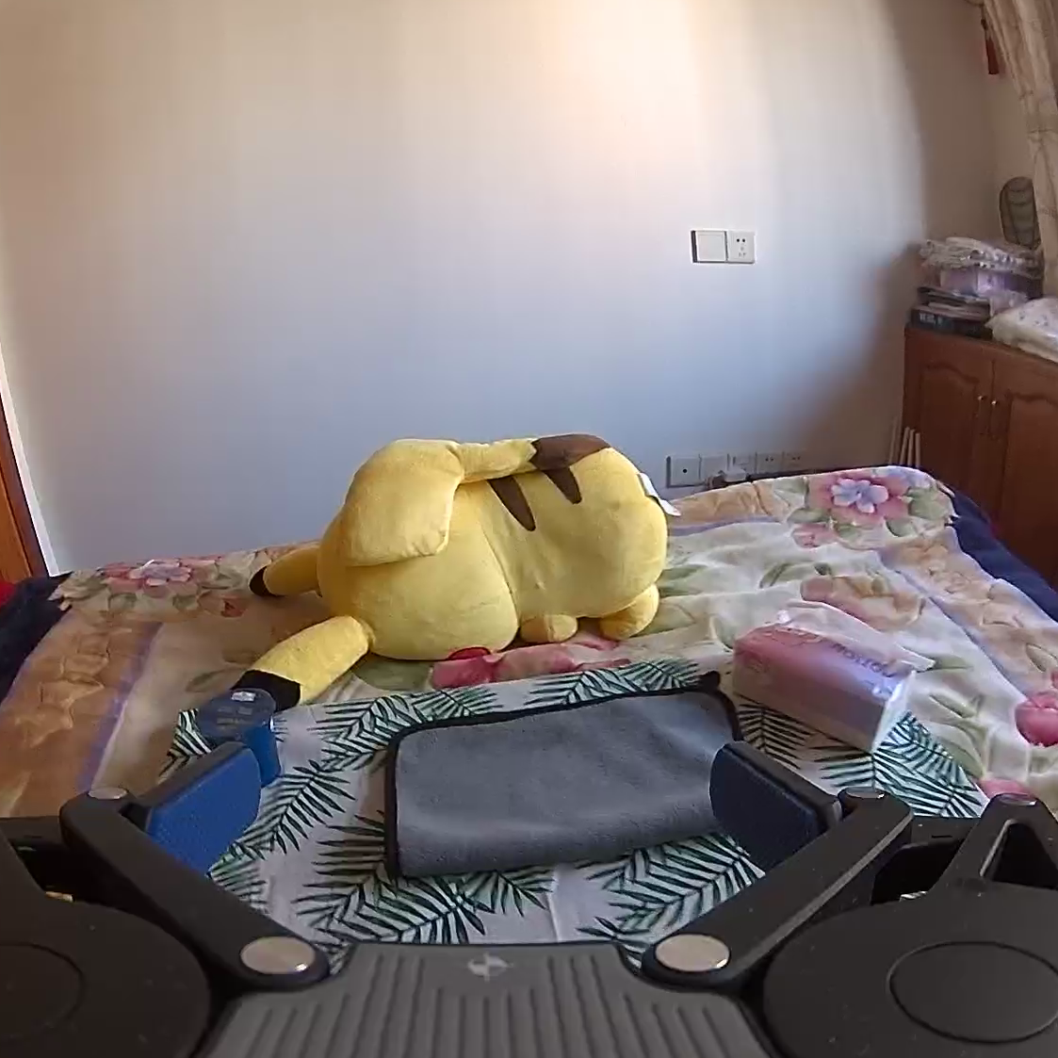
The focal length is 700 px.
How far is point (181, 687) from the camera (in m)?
0.70
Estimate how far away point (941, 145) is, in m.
1.40
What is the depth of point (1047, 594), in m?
0.73
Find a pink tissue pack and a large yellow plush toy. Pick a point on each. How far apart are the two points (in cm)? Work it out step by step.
Pink tissue pack: at (841, 684), depth: about 52.0 cm
Large yellow plush toy: at (448, 548), depth: about 70.4 cm
Offset in the image plane: about 34.9 cm
Depth offset = 70.4 - 52.0 = 18.4 cm
Total distance = sqrt(offset in the image plane^2 + depth offset^2) = sqrt(34.9^2 + 18.4^2) = 39.5 cm
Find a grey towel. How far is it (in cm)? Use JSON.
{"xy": [590, 782], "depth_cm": 51.4}
